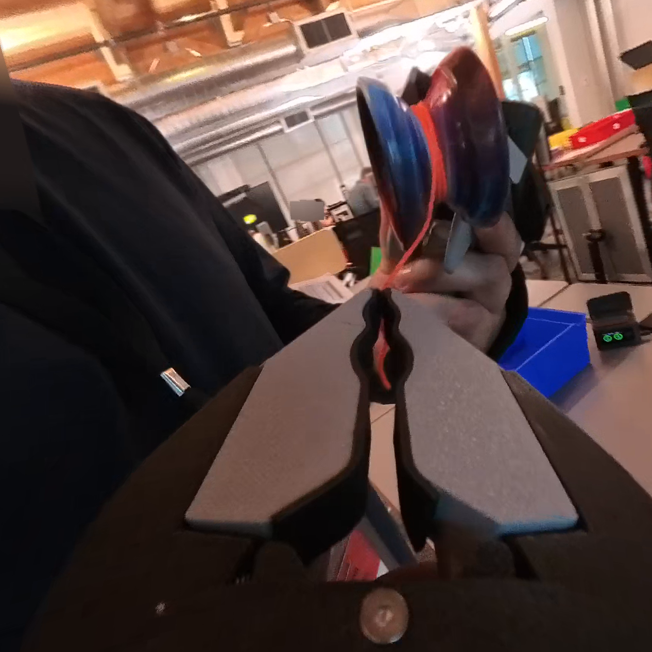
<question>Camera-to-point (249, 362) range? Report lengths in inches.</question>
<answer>13.1 inches</answer>
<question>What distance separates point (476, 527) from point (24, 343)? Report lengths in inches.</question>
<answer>10.5 inches</answer>
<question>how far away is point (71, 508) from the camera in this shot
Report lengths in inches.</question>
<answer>9.4 inches</answer>
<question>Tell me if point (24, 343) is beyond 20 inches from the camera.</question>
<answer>no</answer>
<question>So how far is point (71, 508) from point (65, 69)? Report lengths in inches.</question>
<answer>218.5 inches</answer>
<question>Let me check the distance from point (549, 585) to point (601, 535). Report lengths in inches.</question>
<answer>0.6 inches</answer>
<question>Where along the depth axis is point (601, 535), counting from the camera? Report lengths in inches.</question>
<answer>2.2 inches</answer>
